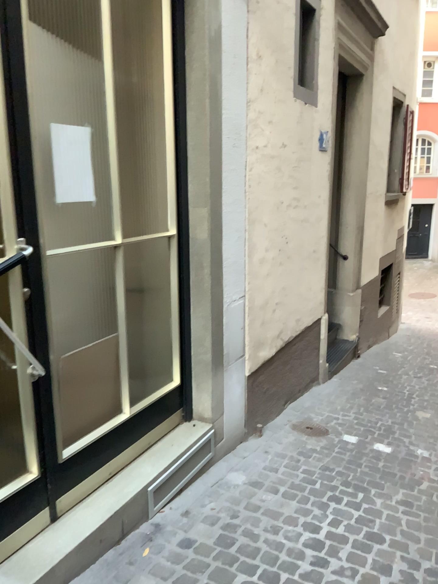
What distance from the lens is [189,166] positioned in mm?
2543

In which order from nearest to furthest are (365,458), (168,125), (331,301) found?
(168,125)
(365,458)
(331,301)

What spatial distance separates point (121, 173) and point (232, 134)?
0.65 meters

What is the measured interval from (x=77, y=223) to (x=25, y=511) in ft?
3.95

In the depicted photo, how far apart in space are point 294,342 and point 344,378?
124cm

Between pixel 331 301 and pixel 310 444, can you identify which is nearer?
pixel 310 444

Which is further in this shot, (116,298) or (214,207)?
(214,207)

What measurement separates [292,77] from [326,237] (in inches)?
60.3

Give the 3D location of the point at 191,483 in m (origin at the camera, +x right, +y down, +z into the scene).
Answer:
(-0.14, 1.07, 2.64)

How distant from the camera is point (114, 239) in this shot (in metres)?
2.20

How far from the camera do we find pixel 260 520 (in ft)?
7.82

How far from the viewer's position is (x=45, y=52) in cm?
189

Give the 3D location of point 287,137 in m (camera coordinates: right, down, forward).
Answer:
(0.49, -1.05, 3.45)

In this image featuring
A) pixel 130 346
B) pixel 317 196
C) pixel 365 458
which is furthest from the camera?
pixel 317 196

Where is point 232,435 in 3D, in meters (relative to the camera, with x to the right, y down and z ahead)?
(0.09, 0.96, 3.11)

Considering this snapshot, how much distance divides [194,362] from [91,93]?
4.96 feet

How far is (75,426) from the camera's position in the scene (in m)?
2.17

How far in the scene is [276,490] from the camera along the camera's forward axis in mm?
2668

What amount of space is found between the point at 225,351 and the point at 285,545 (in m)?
1.07

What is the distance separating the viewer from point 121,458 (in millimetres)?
2408

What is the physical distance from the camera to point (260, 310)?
323 cm

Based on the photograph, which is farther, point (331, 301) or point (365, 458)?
point (331, 301)

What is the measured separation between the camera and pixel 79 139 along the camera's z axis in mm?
1997
